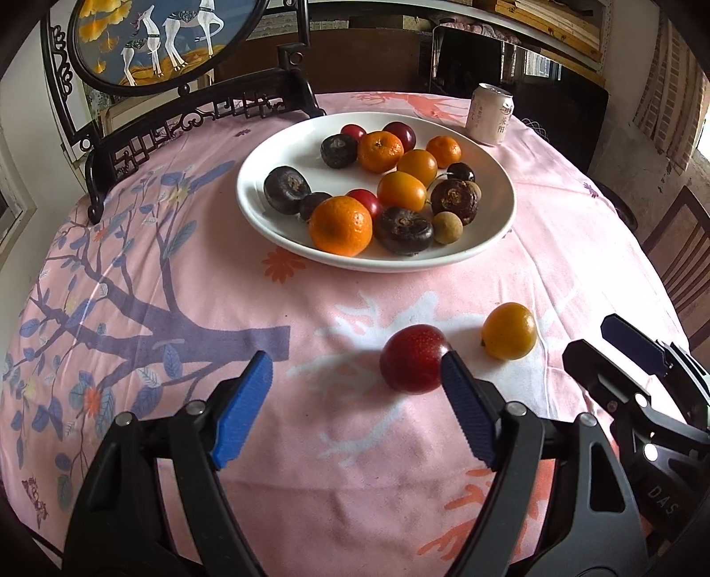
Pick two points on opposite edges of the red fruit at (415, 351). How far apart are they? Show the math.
Physical size ≈ 3.7 cm
Edge pixels: (404, 392), (423, 324)
Apparent size = √((423 - 404)² + (392 - 324)²) = 71 px
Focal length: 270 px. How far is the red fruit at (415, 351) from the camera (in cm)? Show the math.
Depth = focal length · physical size / apparent size = 270 · 3.7 / 71 = 14.1 cm
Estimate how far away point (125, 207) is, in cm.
25.7
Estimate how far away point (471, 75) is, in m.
1.932
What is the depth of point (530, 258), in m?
0.205
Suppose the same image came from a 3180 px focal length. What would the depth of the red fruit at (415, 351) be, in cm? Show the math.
Depth = focal length · physical size / apparent size = 3180 · 3.7 / 71 = 165.7 cm
